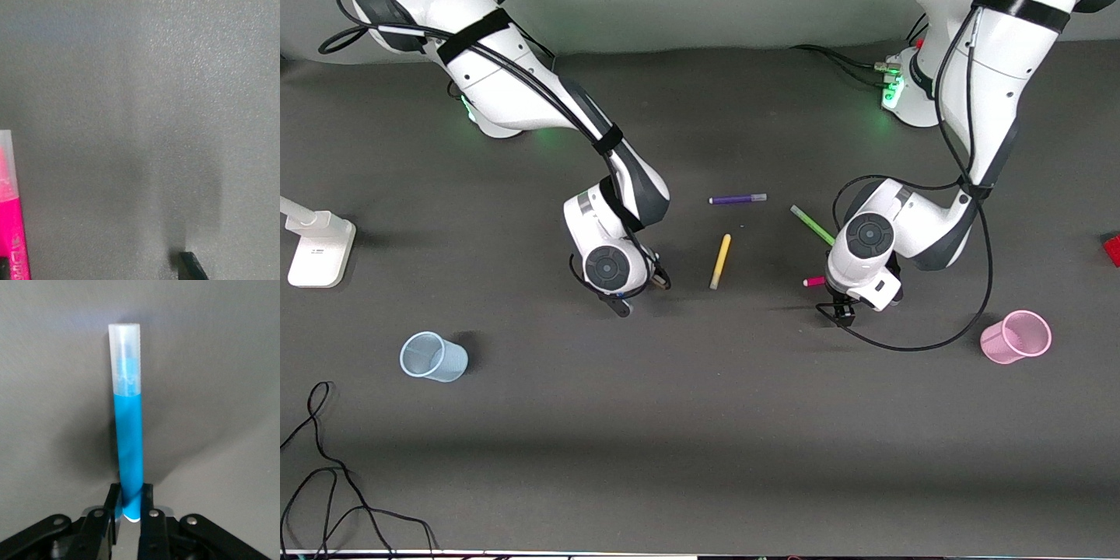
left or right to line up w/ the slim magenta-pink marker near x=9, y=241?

left

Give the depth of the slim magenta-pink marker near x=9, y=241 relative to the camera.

5.8 inches

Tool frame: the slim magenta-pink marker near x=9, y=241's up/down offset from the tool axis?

0.9 inches up

